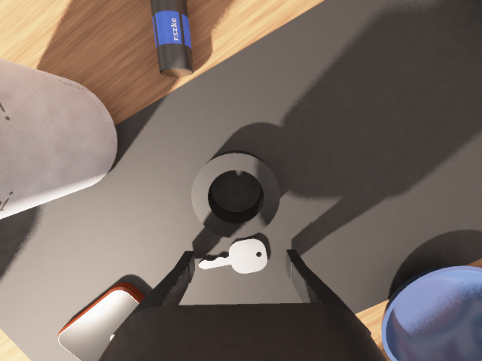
To reach the bowl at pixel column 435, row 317, the hand has to go right.
To reach the battery, the hand has to go left.
To reach the spot at pixel column 81, row 298, the hand has to go left.
To reach the spot at pixel column 37, row 343, the hand has to go left.
